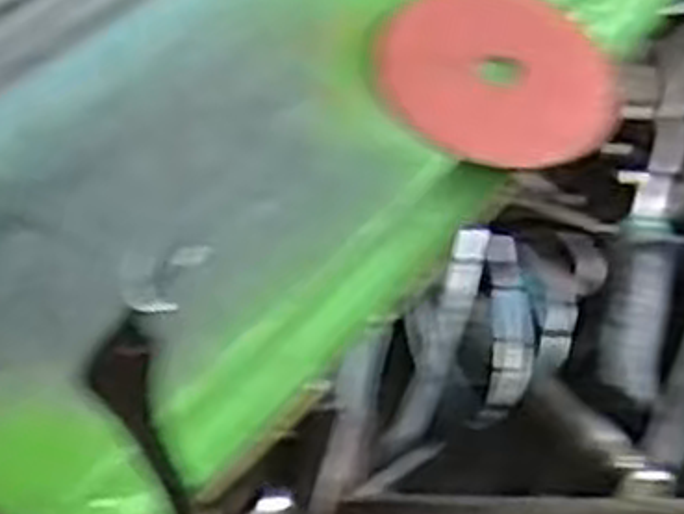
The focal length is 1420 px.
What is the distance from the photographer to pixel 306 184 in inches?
22.02

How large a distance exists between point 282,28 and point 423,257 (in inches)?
4.48

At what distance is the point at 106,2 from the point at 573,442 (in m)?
0.261

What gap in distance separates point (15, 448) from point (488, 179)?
0.224m

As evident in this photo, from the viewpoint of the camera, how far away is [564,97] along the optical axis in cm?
60.0

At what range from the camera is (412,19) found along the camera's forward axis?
0.611 meters

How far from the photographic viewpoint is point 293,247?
538 mm

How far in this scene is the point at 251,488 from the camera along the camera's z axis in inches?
24.06

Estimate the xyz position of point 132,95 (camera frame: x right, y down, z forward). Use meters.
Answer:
(-0.083, -0.064, 0.576)

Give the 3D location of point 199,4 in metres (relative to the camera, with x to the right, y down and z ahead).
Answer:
(-0.059, -0.104, 0.601)

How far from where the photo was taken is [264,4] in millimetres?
608

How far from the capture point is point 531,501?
1.750 feet

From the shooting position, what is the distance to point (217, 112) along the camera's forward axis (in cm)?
57.7

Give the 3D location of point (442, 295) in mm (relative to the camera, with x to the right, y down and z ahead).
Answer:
(45, 18, 634)

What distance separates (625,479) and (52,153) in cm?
25.2

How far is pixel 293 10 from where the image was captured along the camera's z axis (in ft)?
1.996
